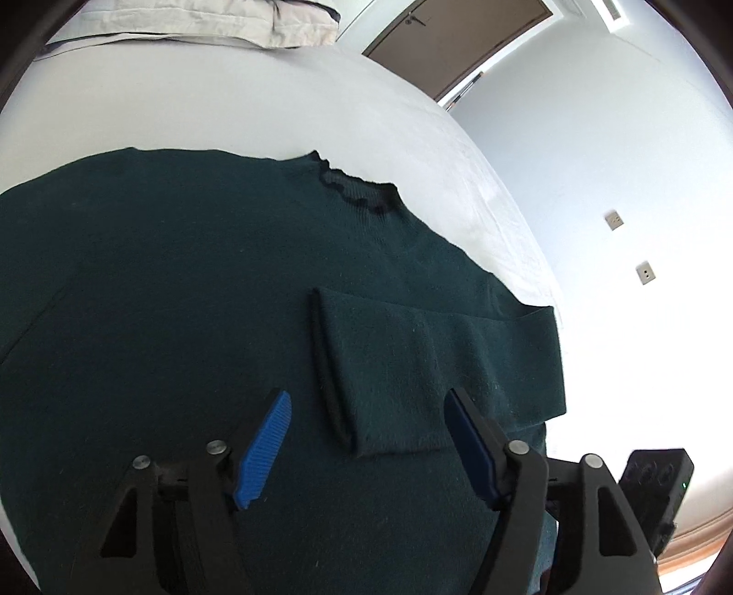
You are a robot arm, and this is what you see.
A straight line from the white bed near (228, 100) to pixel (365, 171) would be 18.9 cm long.
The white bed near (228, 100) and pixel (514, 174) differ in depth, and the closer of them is the white bed near (228, 100).
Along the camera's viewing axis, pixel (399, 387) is 19.1 cm out.
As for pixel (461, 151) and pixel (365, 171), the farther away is pixel (461, 151).
